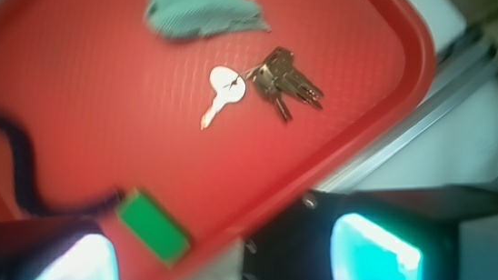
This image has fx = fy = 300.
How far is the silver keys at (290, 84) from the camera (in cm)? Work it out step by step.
Actual size ≈ 3.5 cm
Endpoints: (271, 100), (303, 74)
Size in the image = √((303 - 271)² + (100 - 74)²) = 41 px
Distance = focal length × actual size / size in the image = 300 × 3.5 / 41 = 25.6 cm
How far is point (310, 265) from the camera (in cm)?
24.3
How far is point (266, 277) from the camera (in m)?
0.248
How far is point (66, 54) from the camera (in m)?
0.279
